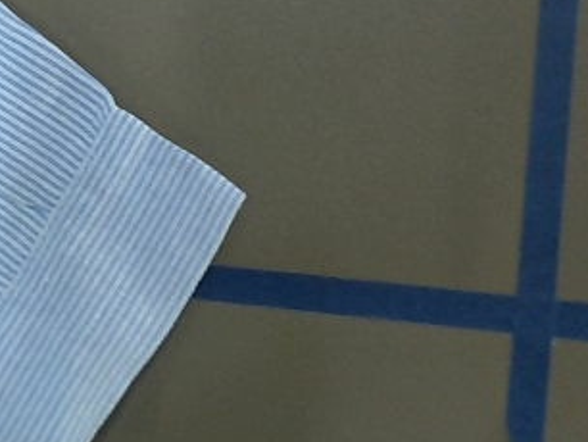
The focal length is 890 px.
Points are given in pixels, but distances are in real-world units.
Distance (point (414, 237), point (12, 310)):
111 millimeters
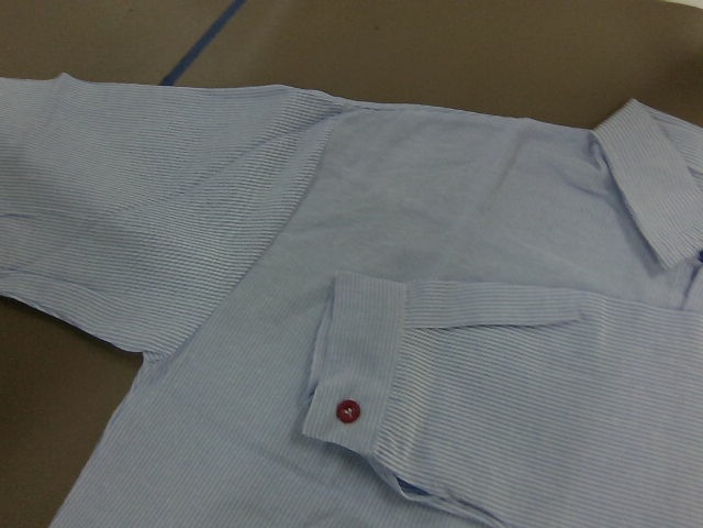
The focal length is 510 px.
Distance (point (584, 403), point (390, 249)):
144 millimeters
